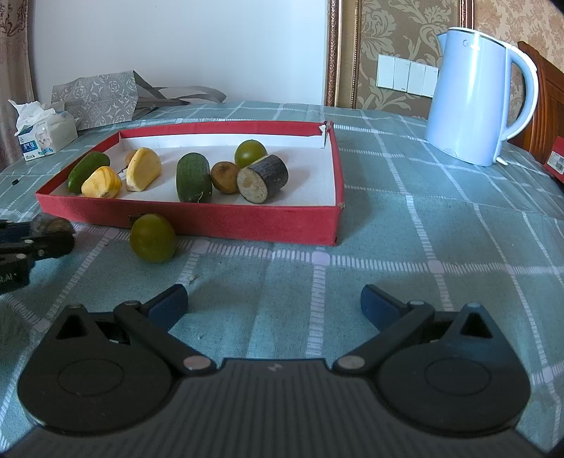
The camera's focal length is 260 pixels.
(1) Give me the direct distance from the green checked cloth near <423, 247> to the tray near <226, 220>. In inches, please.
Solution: They're about 6.2 in apart.
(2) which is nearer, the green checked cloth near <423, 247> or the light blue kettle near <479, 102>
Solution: the green checked cloth
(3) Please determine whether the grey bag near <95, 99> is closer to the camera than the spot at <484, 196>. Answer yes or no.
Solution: No
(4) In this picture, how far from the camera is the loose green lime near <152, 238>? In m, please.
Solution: It's about 0.163 m away.
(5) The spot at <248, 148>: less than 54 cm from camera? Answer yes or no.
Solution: Yes
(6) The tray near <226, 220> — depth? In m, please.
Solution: 0.182 m.
